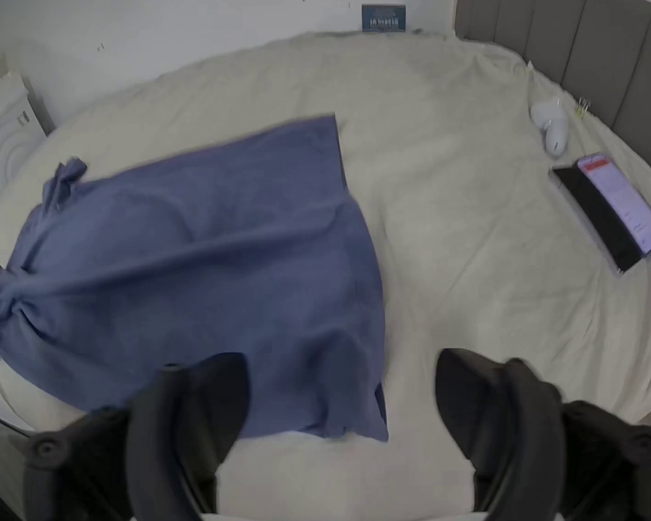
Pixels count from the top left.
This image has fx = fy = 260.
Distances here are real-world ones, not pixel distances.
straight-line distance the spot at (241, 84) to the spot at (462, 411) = 0.579 m
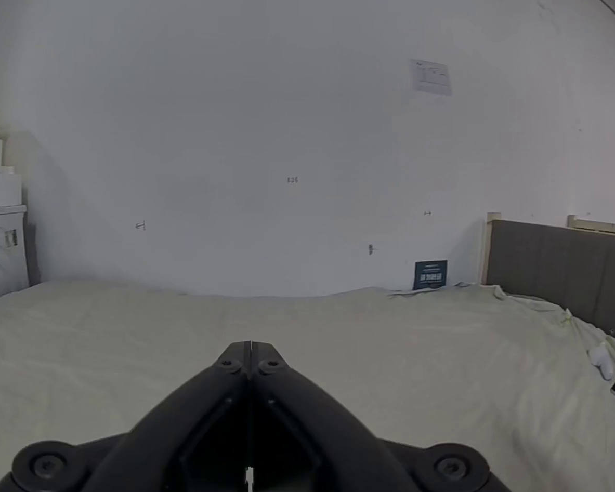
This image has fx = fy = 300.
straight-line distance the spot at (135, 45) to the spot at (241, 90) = 0.575 m
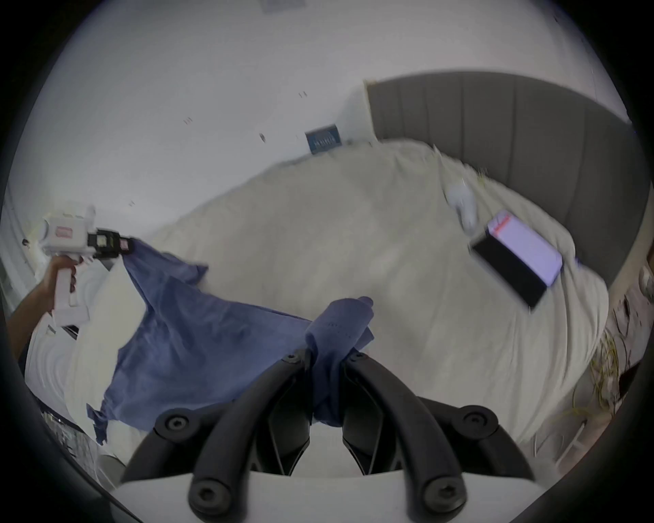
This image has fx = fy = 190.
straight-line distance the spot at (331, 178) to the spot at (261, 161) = 0.610 m
